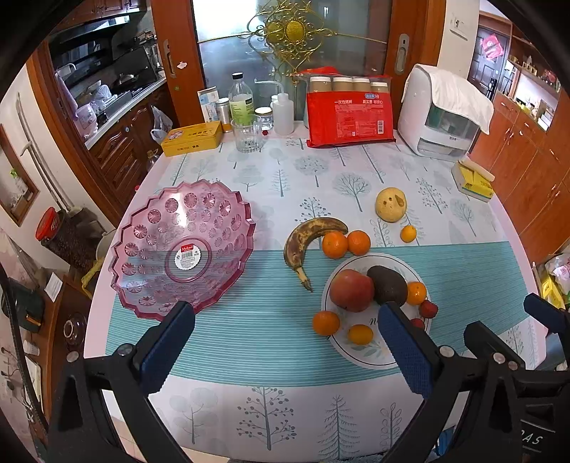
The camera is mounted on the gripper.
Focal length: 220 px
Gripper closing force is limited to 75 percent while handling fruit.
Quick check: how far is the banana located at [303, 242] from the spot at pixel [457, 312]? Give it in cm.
Approximately 33.3cm.
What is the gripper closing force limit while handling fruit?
The limit is 75 percent.
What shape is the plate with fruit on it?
The plate is round.
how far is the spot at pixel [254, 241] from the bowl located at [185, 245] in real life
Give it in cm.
Just about 13.7cm.
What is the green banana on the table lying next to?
The banana is yellow and brown, not green; it's beside small orange fruits.
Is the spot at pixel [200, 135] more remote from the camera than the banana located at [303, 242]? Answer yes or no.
Yes
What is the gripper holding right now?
The gripper isn't holding anything.
